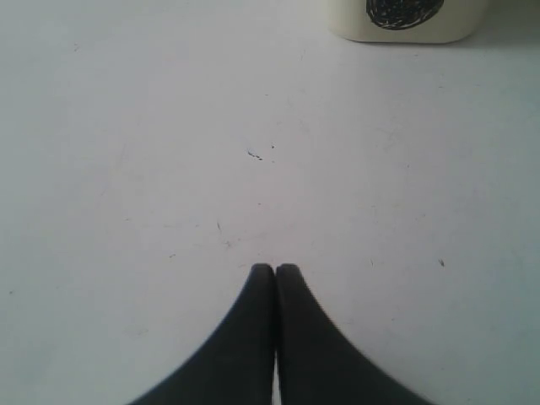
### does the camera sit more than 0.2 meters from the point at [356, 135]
yes

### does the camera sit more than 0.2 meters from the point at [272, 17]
yes

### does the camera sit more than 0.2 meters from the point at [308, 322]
no

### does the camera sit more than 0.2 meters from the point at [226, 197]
yes

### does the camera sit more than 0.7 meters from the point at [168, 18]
no

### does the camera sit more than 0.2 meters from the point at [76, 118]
yes

